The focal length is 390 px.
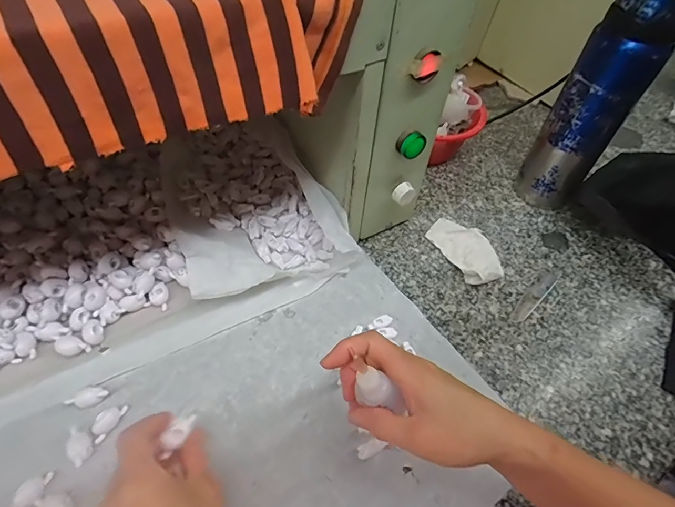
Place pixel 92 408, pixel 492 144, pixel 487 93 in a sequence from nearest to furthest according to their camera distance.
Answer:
pixel 92 408
pixel 492 144
pixel 487 93

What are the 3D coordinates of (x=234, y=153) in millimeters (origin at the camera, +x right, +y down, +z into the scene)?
(-144, -139, 550)

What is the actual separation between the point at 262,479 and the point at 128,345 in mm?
185

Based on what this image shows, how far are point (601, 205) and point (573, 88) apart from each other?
0.499 feet

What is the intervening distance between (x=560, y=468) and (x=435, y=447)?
85 mm

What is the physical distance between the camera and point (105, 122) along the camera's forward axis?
23.7cm

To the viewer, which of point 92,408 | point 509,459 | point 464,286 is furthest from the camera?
point 464,286

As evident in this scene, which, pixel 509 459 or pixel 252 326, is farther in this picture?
pixel 252 326

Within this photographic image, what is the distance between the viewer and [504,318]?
1.476 ft

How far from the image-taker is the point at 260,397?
378 millimetres

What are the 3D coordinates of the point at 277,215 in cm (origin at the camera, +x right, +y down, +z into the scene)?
(-7.3, -4.6, 48.1)

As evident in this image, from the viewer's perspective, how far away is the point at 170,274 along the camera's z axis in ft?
1.374

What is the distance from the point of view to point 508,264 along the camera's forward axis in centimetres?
49.9

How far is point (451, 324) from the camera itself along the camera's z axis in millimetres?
440

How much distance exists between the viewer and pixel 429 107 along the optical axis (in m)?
0.395

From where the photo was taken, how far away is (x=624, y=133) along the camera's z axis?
70.3cm

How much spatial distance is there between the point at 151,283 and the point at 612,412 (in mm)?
480

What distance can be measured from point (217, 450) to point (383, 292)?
233 mm

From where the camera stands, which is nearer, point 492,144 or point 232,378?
point 232,378

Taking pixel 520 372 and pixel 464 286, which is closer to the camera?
pixel 520 372

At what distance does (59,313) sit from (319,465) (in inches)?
11.15

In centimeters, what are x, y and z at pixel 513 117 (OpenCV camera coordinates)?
(32.0, -24.7, 71.6)

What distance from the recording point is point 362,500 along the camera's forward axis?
0.330 m
